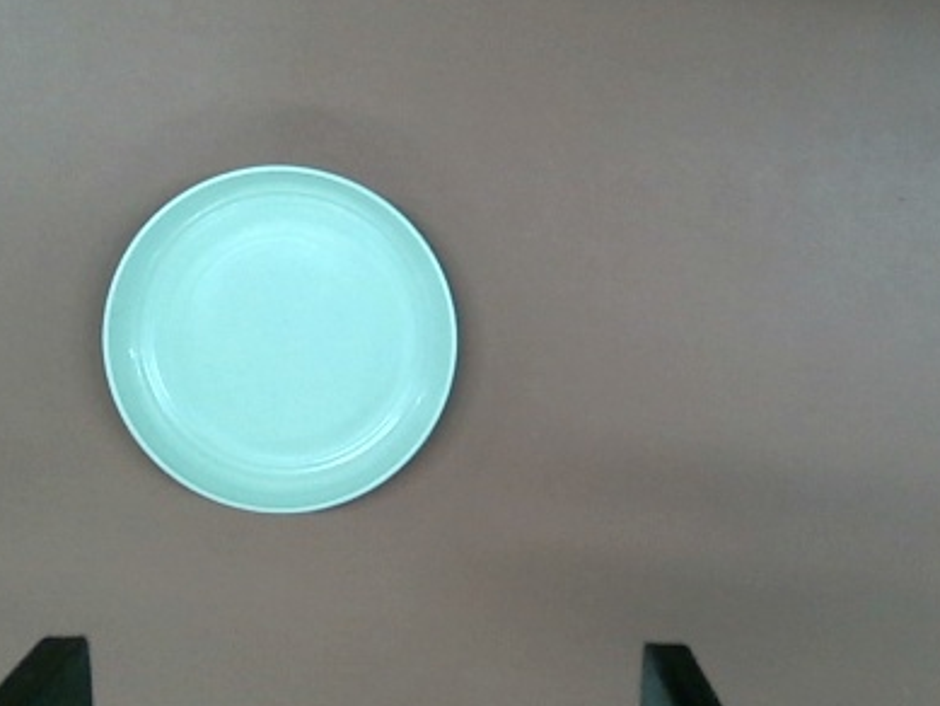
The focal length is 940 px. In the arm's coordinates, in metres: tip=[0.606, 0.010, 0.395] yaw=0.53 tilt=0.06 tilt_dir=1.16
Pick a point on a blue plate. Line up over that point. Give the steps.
Blue plate: at (281, 320)
Where the gripper would land: (378, 371)
Offset right in the picture ≈ -0.057 m
Offset up in the picture ≈ 0.031 m
Picture right, in the arm's axes = (cos(yaw), sin(yaw)) = (cos(0.53), sin(0.53)) = (0.863, 0.506)
Picture up, in the arm's axes = (-sin(yaw), cos(yaw)) = (-0.506, 0.863)
Move = offset right × picture right + offset up × picture up = -0.057 × (0.863, 0.506) + 0.031 × (-0.506, 0.863) = (-0.065, -0.002) m
Goal = tip + move = (0.606, 0.010) + (-0.065, -0.002) = (0.541, 0.008) m
Distance to move = √((-0.065)² + (-0.002)²) = 0.065 m
Lined up to begin with (within 0.02 m)? 0.065 ≥ 0.02, so no
